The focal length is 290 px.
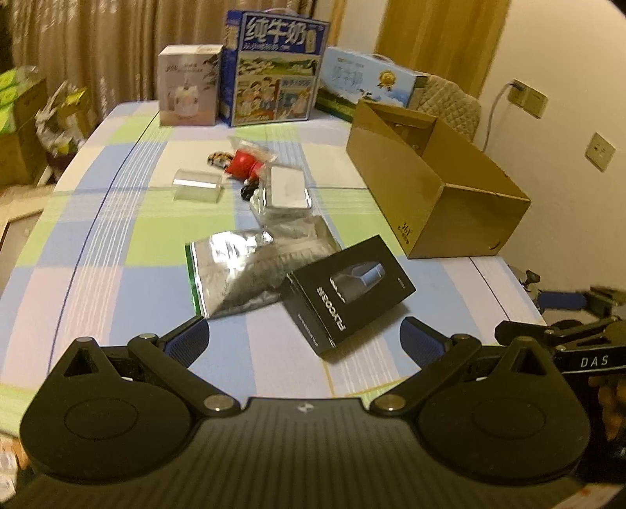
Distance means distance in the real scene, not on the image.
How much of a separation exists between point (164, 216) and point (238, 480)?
406mm

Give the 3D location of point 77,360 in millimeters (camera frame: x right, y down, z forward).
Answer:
(-71, 35, 66)

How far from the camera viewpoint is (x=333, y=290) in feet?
0.890

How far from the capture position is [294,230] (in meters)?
0.332

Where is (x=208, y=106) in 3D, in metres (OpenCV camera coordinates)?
(-0.217, -0.319, 0.578)

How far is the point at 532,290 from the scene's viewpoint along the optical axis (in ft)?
2.082

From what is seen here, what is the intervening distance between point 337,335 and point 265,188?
0.214 metres

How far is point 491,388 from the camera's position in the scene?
0.056 meters

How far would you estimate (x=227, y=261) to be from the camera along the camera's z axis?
0.293 m

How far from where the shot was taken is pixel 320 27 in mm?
540

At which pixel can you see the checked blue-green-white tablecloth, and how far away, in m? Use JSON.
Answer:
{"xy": [117, 251], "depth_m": 0.322}

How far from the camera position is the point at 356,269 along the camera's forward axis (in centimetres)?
29.4

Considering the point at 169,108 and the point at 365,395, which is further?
the point at 169,108

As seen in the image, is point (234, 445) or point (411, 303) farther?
point (411, 303)

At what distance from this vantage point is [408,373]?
27.9cm

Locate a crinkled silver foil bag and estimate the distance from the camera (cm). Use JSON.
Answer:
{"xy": [242, 269], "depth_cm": 29.3}

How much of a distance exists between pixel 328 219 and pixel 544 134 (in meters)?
0.852

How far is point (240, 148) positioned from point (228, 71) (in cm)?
23.3

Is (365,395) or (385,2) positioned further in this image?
(385,2)
